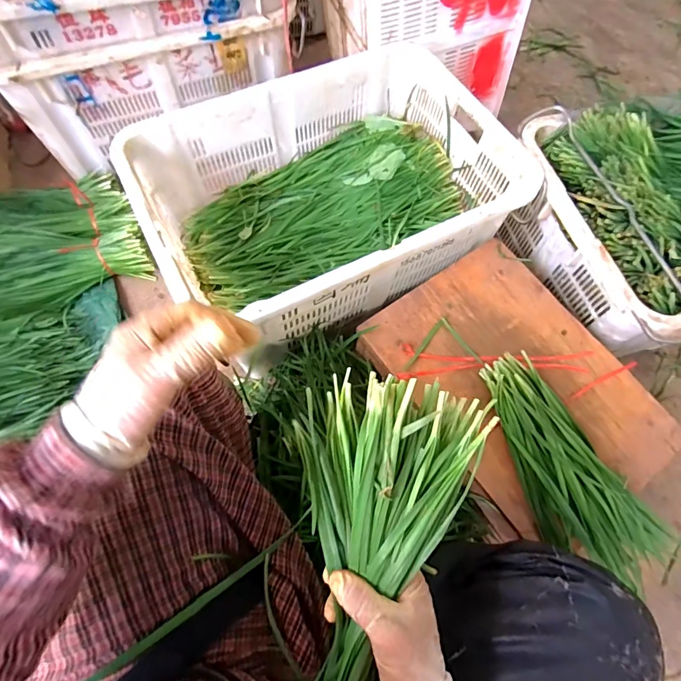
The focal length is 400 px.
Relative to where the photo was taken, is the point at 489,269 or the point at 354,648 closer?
the point at 354,648

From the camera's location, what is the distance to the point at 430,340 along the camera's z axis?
0.66 m

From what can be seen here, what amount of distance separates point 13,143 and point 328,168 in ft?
2.92

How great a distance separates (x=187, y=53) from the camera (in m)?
0.86

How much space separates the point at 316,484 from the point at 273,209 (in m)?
0.65

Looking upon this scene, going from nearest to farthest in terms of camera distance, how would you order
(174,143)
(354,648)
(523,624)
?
(354,648), (523,624), (174,143)

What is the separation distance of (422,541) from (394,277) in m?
0.51

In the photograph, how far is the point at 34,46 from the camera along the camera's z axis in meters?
0.75

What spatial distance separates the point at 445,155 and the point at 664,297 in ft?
1.65

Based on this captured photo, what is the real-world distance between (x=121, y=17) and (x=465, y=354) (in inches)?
35.01

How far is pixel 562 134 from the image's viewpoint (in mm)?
760

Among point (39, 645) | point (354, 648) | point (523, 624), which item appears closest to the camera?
point (39, 645)

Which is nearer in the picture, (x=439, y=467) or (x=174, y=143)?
(x=439, y=467)

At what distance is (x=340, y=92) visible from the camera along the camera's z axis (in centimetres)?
85.8

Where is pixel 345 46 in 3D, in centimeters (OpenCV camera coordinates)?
(1.3, -76.1, 104.1)

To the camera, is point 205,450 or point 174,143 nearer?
point 205,450

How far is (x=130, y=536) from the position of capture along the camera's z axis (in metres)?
0.39

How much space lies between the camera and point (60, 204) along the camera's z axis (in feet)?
3.31

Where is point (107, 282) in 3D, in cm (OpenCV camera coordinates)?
(-55.4, -13.8, 96.3)

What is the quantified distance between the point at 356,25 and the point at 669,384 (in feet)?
3.64

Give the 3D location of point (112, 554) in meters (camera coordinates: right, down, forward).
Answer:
(-0.214, 0.200, 0.380)

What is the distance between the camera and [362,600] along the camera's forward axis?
1.078 ft

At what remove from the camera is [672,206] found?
69.2 cm
